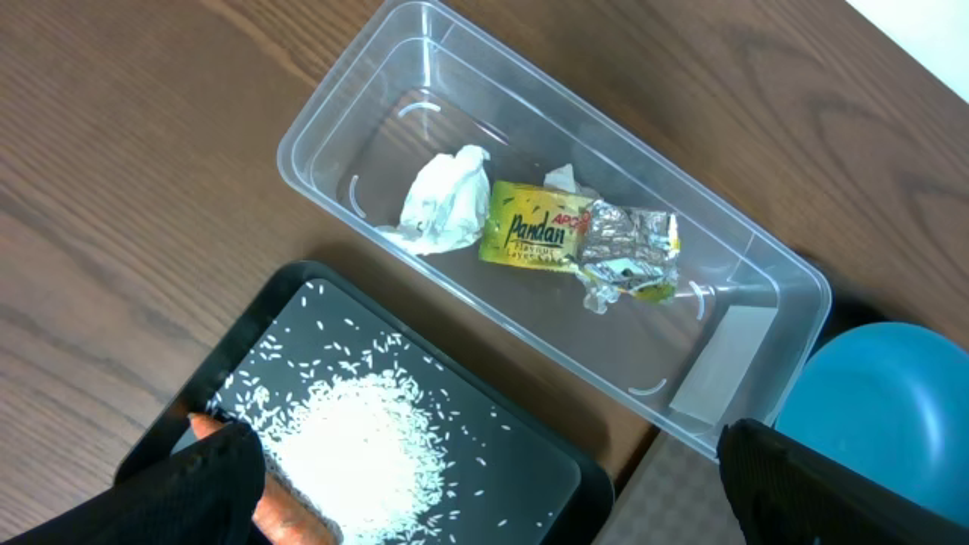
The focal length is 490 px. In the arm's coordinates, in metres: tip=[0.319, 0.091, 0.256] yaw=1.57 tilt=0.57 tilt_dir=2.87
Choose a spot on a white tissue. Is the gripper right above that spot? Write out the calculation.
White tissue: at (445, 203)
Where the gripper would land: (424, 352)
Offset right in the picture: about 0.010 m
Offset up in the picture: about 0.099 m
Picture right, in the arm's axes = (cos(yaw), sin(yaw)) = (cos(1.57), sin(1.57)) = (0.001, 1.000)
Picture up, in the arm's axes = (-sin(yaw), cos(yaw)) = (-1.000, 0.001)
Move = offset right * picture right + offset up * picture up = 0.010 * (0.001, 1.000) + 0.099 * (-1.000, 0.001) = (-0.099, 0.010) m
Goal = tip + move = (0.319, 0.091) + (-0.099, 0.010) = (0.220, 0.101) m
Length of the move = sqrt((-0.099)^2 + 0.010^2) = 0.100 m
Lined up (within 0.02 m)? 0.100 >= 0.02, so no
